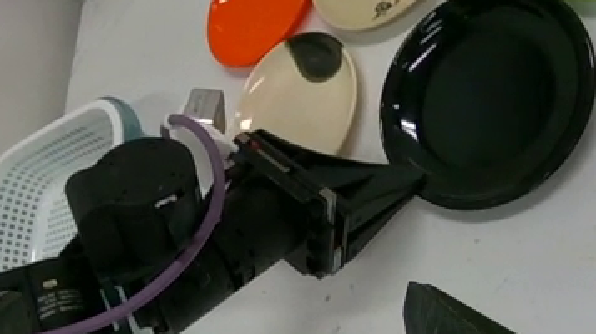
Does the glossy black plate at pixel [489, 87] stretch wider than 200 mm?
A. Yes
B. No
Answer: B
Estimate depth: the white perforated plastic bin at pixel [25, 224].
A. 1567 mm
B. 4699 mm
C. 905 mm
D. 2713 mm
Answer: C
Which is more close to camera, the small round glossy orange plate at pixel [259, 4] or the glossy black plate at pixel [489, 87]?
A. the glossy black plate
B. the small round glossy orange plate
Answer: A
